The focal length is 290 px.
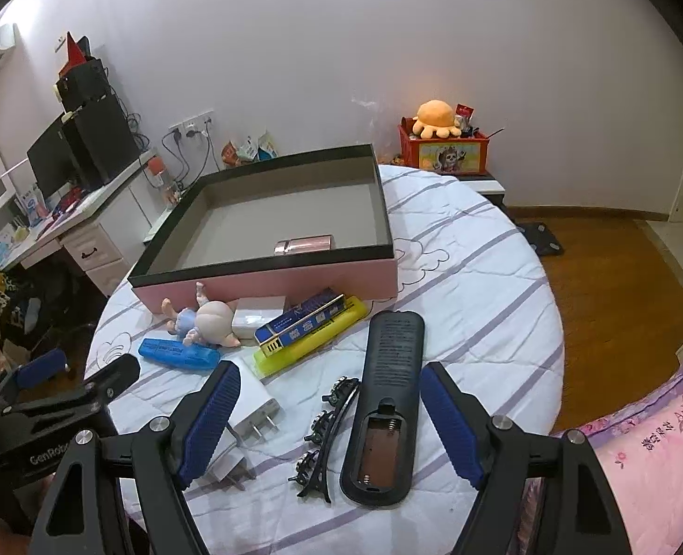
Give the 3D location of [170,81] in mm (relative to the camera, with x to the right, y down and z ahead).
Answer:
(-738, -886, 887)

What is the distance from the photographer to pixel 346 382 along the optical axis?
0.20 m

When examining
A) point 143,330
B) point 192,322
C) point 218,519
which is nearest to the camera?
point 218,519

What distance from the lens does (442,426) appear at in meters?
0.09

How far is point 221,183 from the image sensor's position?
1.397 feet

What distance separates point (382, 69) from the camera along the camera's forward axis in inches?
36.81

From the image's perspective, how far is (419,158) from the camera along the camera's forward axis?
3.275ft

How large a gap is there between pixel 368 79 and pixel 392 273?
108.3cm

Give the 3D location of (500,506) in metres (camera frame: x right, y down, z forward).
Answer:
(0.037, 0.050, 0.042)

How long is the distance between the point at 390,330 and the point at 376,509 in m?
0.14

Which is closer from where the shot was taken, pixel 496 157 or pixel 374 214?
pixel 374 214

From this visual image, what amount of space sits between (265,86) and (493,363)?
123.6 cm

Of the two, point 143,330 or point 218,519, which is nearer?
point 218,519

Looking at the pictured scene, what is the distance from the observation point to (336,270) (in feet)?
0.79

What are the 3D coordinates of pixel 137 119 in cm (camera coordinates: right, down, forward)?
(-97.1, -78.6, 98.3)

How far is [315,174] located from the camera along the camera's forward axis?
416 millimetres

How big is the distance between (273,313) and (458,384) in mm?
164

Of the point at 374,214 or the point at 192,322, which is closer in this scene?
the point at 192,322

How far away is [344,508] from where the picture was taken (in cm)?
13.8

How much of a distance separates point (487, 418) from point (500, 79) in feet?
4.63

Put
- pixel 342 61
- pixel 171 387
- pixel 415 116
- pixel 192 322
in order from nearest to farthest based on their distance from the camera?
pixel 171 387 → pixel 192 322 → pixel 342 61 → pixel 415 116

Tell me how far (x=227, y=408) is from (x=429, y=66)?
1.29 m

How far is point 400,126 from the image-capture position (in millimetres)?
1066
